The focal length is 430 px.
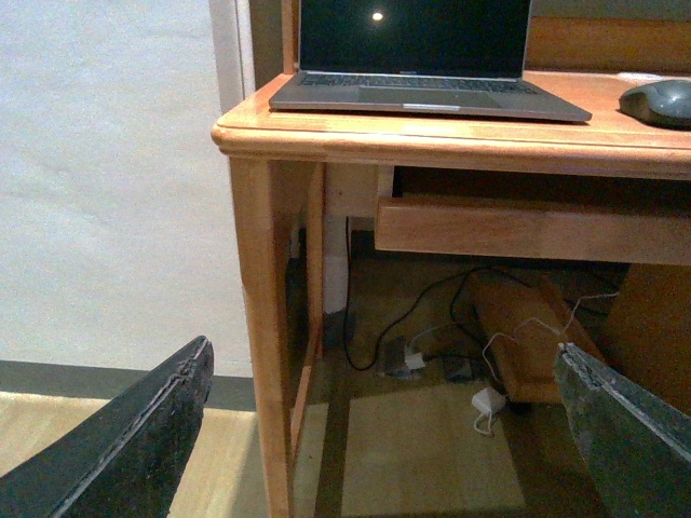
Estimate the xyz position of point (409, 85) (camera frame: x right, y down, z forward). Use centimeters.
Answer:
(7.3, -20.3, 48.6)

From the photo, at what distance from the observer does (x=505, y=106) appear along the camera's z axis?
0.40m

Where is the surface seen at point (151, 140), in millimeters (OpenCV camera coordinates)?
(-295, -190, 654)

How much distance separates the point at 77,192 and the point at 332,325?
2.184 ft

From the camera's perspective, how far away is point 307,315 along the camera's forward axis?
3.546ft

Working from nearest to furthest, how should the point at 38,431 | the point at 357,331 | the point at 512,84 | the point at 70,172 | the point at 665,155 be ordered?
the point at 665,155, the point at 512,84, the point at 70,172, the point at 38,431, the point at 357,331

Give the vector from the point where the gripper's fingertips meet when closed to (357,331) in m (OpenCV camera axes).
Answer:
(0.028, 0.170, 1.137)

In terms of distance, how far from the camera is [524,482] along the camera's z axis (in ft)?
2.89

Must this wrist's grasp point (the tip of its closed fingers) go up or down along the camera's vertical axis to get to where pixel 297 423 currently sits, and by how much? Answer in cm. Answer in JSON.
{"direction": "down", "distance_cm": 29.1}

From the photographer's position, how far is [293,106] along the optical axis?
39.0cm

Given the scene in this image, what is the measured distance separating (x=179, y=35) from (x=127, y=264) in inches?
15.85

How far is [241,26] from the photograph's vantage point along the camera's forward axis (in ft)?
2.13

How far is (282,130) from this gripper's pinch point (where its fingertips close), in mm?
286

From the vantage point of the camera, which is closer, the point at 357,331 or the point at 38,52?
the point at 38,52

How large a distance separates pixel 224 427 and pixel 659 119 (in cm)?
91.8

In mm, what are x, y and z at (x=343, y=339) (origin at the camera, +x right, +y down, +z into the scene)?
(-3, 201, 1169)

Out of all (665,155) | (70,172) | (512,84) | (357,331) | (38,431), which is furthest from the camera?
(357,331)

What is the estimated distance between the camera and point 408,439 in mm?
959

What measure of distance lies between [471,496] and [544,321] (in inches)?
21.90

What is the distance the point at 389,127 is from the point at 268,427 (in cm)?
41.4

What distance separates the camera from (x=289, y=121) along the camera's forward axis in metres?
0.37

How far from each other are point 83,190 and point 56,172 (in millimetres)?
46

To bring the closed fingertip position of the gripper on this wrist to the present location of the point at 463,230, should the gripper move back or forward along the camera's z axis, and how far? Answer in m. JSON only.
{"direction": "forward", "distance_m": 0.280}

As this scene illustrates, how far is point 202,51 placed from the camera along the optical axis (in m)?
0.59

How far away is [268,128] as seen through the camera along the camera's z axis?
350 mm

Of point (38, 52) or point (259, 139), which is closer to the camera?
point (259, 139)

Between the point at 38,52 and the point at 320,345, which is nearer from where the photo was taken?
the point at 38,52
